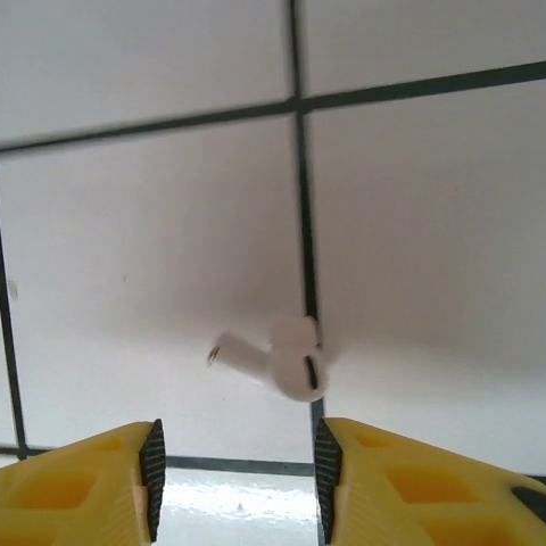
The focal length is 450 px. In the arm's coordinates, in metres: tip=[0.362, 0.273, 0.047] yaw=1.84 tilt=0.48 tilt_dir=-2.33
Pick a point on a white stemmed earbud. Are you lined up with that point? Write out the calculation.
White stemmed earbud: pixel (284, 358)
Where the gripper would land: (270, 392)
Error right in the picture ≈ 0.004 m
Error up in the picture ≈ 0.009 m
Picture right, in the arm's axes = (cos(yaw), sin(yaw)) = (cos(1.84), sin(1.84)) = (-0.266, 0.964)
Picture up, in the arm's axes = (-sin(yaw), cos(yaw)) = (-0.964, -0.266)
Move = error right * picture right + error up * picture up = 0.004 * (-0.266, 0.964) + 0.009 * (-0.964, -0.266) = (-0.010, 0.001) m
Target = tip + move = (0.362, 0.273) + (-0.010, 0.001) = (0.352, 0.274) m
Length of the move = sqrt((-0.010)^2 + 0.001^2) = 0.010 m
Lined up (within 0.02 m)? 0.010 < 0.02, so yes
